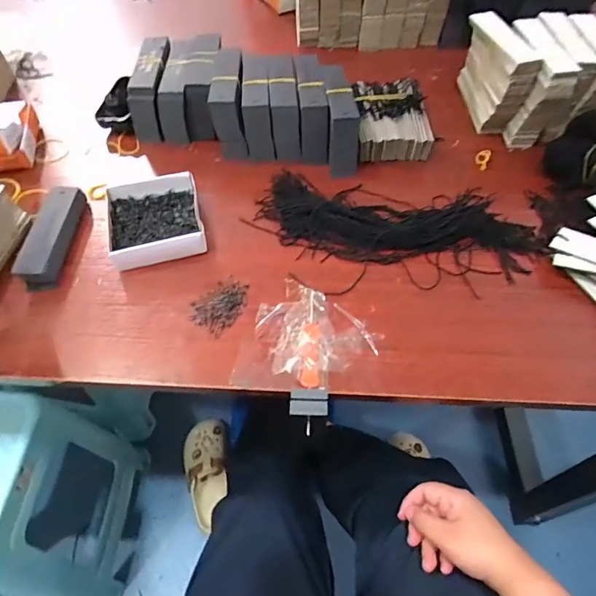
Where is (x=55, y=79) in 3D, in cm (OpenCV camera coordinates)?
(-38.3, -34.5, 70.2)

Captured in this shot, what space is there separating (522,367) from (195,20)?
841 millimetres

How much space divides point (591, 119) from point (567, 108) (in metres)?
0.04

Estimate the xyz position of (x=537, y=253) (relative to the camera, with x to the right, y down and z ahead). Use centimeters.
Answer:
(26.6, -5.0, 49.4)

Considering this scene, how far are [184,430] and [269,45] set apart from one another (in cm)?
92.6

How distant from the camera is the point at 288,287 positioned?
464mm

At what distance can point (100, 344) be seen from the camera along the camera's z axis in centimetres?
42.5

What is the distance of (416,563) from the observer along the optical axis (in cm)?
46.7

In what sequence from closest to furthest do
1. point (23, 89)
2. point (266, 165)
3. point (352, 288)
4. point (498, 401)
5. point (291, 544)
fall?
point (498, 401), point (352, 288), point (291, 544), point (266, 165), point (23, 89)

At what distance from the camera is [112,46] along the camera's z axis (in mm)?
765

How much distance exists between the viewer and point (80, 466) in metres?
1.06

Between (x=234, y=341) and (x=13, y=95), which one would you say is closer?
(x=234, y=341)

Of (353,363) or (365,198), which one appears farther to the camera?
(365,198)

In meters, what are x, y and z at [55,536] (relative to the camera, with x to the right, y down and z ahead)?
(-0.525, 0.517, 0.963)

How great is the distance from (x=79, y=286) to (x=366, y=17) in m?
0.63

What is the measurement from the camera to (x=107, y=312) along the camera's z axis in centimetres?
44.8

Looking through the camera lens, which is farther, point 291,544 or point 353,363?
point 291,544

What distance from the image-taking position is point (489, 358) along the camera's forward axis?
42.9 centimetres

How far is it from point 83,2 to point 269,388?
91.6 cm

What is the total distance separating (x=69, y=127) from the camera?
62.2cm

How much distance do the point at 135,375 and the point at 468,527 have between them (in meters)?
0.35

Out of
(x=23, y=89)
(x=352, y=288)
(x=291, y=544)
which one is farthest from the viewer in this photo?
(x=23, y=89)

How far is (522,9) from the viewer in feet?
2.36
